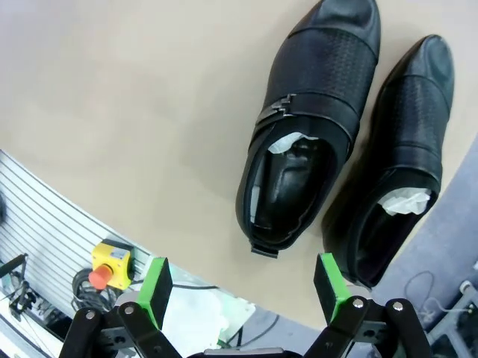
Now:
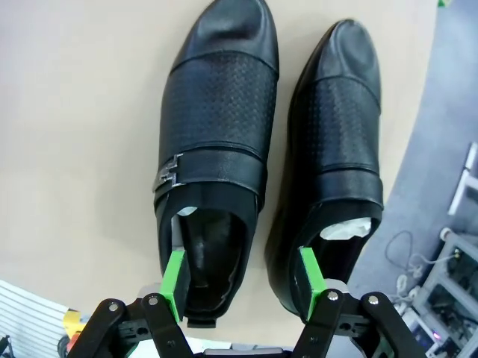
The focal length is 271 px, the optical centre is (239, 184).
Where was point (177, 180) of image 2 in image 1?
[288, 112]
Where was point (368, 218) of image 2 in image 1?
[429, 191]
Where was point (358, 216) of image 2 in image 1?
[421, 186]
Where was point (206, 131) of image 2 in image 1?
[319, 82]
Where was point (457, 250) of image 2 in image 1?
[471, 306]
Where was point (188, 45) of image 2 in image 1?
[310, 17]
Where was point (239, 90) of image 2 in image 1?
[349, 61]
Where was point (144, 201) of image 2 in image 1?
[232, 140]
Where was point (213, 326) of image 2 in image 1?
[275, 256]
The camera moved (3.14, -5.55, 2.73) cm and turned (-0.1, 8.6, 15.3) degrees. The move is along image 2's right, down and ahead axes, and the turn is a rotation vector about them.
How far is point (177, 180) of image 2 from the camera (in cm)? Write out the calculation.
In image 1: (288, 112)
Lens distortion: small
With the camera's turn undone = (288, 112) rotated by (0.1, -8.6, -15.3) degrees = (227, 107)
Disparity in y = 107 - 180 = -73 px
Pixels from centre = 107 - 184 = -77 px
Depth = (focal length · move down - pixels from centre · move ahead) / disparity = (271 · (-5.55) - (-77) · 2.73) / (-73) = (-1504.05 - (-210.21)) / (-73) = -1293.84 / (-73) = 17.7 cm
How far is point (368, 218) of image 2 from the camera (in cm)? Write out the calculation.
In image 1: (429, 191)
Lens distortion: too large to triangulate
Estimated depth ≈ 17.7 cm
